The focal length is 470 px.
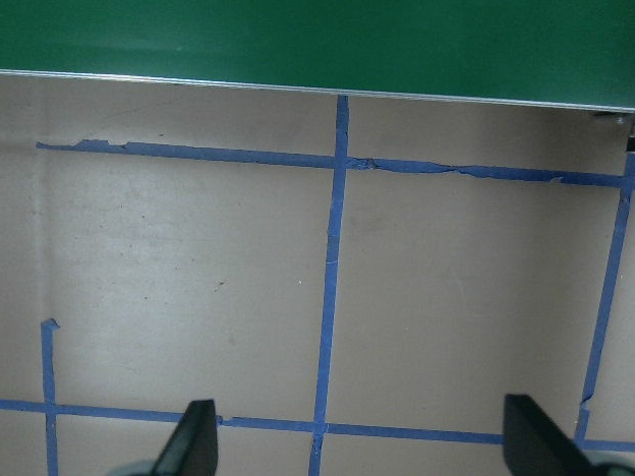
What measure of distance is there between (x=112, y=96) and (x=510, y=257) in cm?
36.0

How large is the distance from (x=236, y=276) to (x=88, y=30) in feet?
0.702

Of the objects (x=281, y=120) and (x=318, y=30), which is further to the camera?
(x=281, y=120)

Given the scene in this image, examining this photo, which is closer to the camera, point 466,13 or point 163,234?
point 466,13

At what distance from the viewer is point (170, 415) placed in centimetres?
43.7

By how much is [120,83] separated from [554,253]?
0.390 meters

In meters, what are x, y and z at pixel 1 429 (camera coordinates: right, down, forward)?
(-0.298, 0.181, 0.445)

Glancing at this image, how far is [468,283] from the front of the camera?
409mm

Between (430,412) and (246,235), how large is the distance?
23.3 centimetres

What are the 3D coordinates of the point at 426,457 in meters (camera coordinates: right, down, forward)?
(0.103, 0.206, 0.441)

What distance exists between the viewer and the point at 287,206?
0.400 meters

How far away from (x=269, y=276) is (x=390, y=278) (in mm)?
106

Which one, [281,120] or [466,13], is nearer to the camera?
[466,13]

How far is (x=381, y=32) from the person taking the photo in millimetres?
307

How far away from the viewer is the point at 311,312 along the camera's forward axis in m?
0.417

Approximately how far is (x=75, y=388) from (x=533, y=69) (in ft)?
1.509

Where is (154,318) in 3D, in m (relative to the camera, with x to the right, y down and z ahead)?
(-0.145, 0.072, 0.421)

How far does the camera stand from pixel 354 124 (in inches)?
15.19

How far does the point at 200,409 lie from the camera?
0.452 feet

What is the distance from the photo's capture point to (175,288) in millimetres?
415

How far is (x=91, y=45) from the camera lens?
1.024 feet
